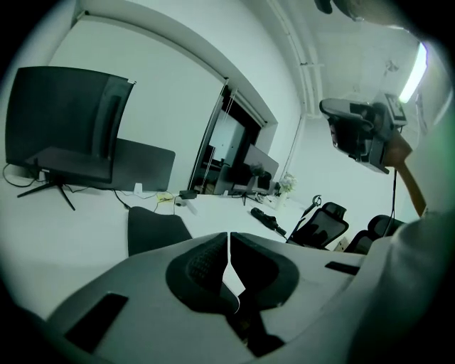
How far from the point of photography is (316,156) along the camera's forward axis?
209.0 cm

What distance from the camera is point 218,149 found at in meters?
1.19

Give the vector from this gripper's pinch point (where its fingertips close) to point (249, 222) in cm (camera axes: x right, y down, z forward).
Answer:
(13.6, 20.5, 53.3)

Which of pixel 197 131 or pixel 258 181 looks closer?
pixel 197 131

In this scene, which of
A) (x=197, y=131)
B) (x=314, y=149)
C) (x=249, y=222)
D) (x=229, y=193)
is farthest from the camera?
(x=314, y=149)

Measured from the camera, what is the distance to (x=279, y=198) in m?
1.08

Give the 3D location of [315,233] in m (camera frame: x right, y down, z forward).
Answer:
(1.107, 0.660, 1.047)

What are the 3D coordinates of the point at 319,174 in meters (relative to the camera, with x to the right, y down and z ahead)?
(2.141, -0.169, 2.038)

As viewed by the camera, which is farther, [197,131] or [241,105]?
[241,105]

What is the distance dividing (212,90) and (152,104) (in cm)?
50.3

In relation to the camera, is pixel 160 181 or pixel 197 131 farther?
pixel 197 131

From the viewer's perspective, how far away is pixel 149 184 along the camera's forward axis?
0.52 meters

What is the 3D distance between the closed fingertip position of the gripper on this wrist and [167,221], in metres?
0.39

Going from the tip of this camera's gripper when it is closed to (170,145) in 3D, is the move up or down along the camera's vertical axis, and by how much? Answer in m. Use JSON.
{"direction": "up", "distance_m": 0.327}

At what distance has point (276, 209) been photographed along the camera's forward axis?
1.10m

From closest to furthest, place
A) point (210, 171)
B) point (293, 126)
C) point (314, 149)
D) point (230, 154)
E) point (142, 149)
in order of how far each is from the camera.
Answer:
point (142, 149) → point (210, 171) → point (230, 154) → point (293, 126) → point (314, 149)

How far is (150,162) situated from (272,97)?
1.44 metres

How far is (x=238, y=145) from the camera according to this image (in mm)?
1406

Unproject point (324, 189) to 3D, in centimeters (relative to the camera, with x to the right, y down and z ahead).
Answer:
(222.9, 19.1, 194.0)

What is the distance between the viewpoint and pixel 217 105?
33.68 inches

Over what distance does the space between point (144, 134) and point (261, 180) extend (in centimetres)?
106.1

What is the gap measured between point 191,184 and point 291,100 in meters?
2.11

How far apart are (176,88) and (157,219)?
830 mm

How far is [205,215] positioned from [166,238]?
0.27 m

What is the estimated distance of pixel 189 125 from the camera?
0.75 metres

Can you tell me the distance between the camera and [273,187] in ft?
5.96

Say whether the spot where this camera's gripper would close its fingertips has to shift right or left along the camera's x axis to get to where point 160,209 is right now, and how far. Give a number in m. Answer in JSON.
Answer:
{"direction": "left", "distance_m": 0.322}
